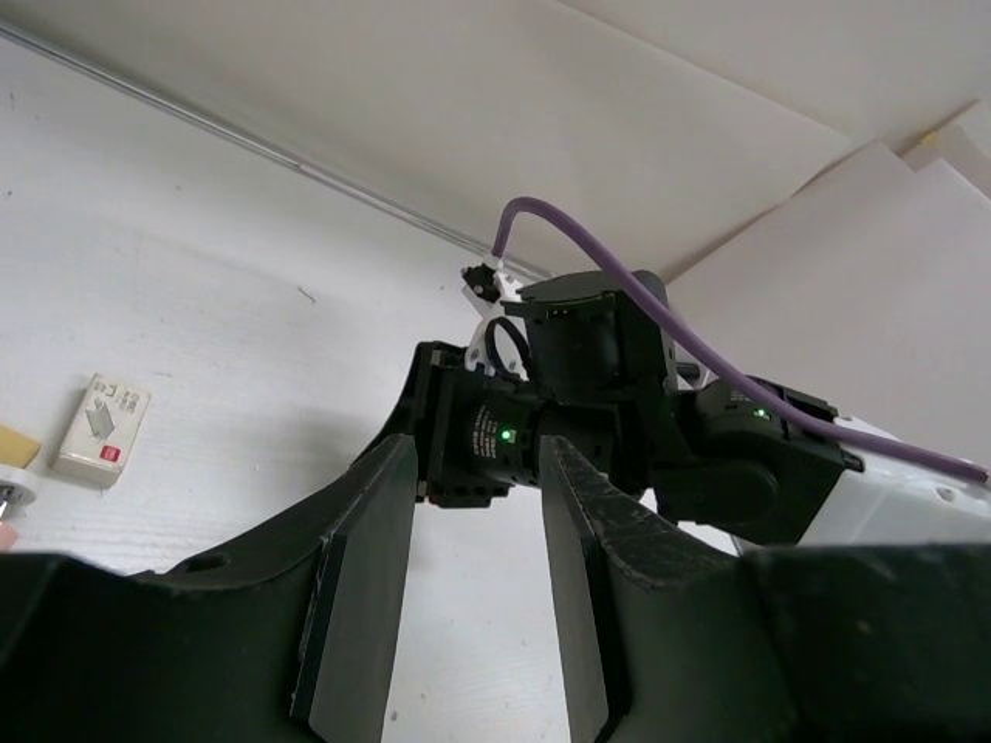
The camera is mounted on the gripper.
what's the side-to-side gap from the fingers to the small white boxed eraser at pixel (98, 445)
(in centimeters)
20.4 to the left
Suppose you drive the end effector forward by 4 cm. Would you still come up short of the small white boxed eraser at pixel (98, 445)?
Yes.
